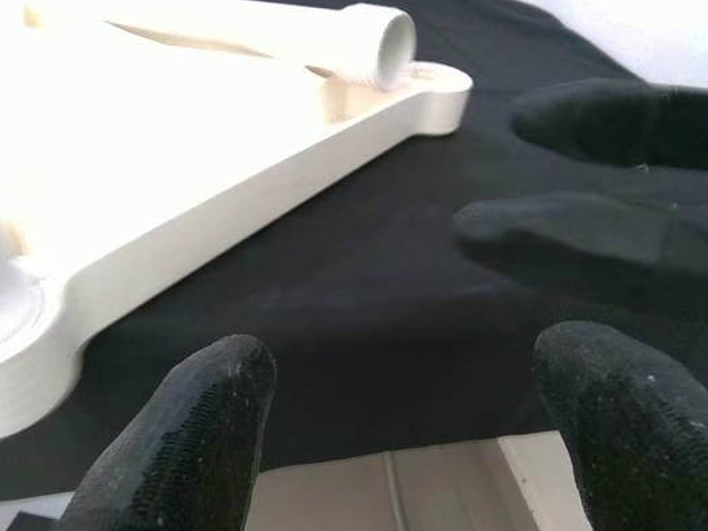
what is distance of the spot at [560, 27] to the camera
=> Depth: 66.0 cm.
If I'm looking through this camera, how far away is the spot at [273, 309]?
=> Depth: 23.6 cm.
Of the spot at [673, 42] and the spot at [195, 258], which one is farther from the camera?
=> I think the spot at [673, 42].
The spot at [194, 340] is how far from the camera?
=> The camera is 22.5 cm from the spot at [194, 340].
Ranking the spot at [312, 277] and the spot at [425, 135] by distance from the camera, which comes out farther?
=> The spot at [425, 135] is farther.
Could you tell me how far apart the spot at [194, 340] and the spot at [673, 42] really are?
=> Around 53.2 cm, point to point.
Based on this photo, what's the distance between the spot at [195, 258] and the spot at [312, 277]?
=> My estimate is 5.2 cm.
